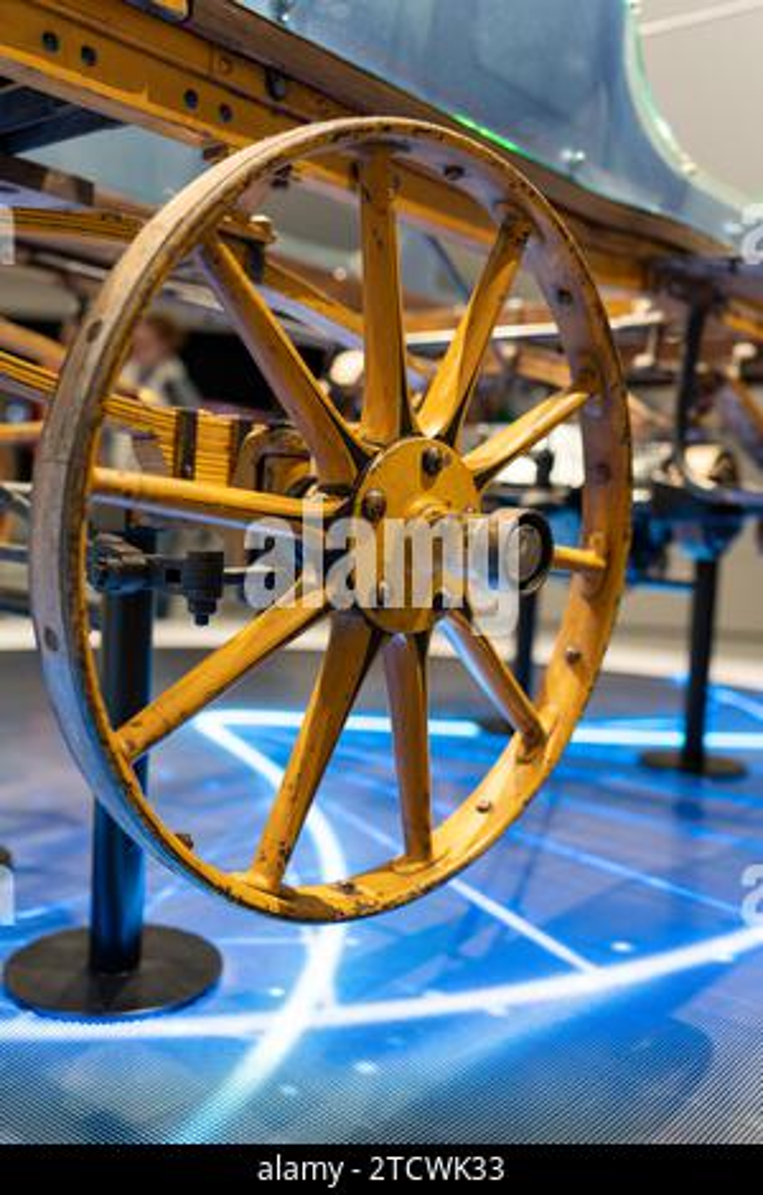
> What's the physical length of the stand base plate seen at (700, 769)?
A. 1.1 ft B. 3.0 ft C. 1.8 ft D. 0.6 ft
D.
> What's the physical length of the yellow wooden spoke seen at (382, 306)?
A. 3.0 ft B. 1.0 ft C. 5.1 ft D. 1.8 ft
B.
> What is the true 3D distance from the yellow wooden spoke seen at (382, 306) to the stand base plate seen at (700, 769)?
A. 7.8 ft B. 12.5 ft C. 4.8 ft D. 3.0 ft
C.
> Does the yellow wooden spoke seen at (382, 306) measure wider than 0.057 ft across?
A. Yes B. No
A.
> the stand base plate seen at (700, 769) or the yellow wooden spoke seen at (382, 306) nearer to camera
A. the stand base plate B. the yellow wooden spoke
B.
